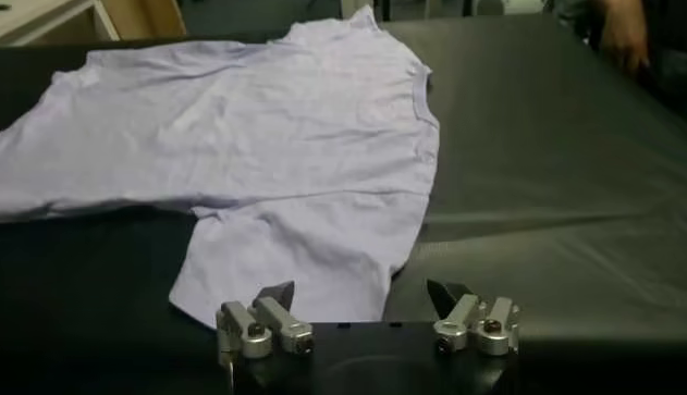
the spot at pixel <327, 116> depth ... 44 cm
camera range to the spot at pixel <52, 291> ... 29 cm
closest to lens, the spot at pixel <321, 190> or the spot at pixel <628, 282> ... the spot at pixel <628, 282>
est. distance the spot at pixel <321, 190> to the spot at pixel <273, 235> ... 7 cm
